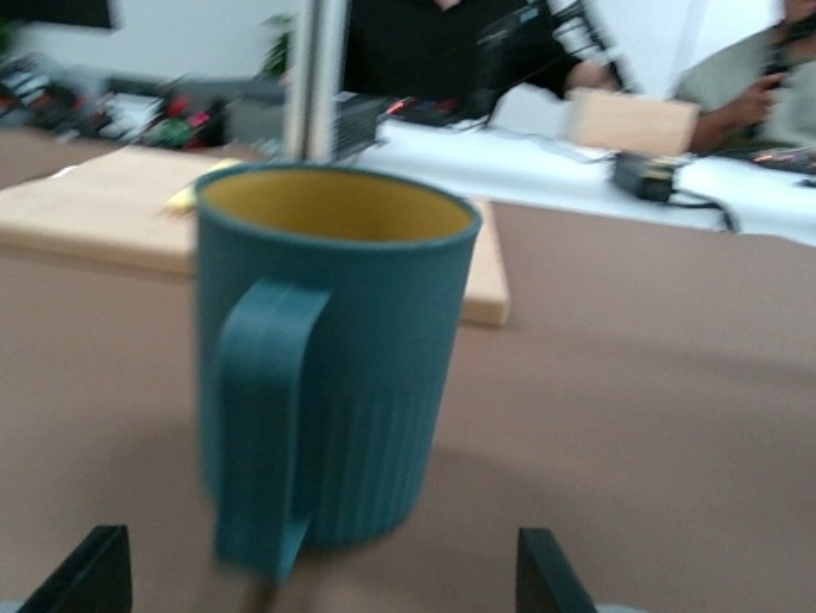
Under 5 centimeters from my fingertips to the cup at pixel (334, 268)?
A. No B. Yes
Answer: A.
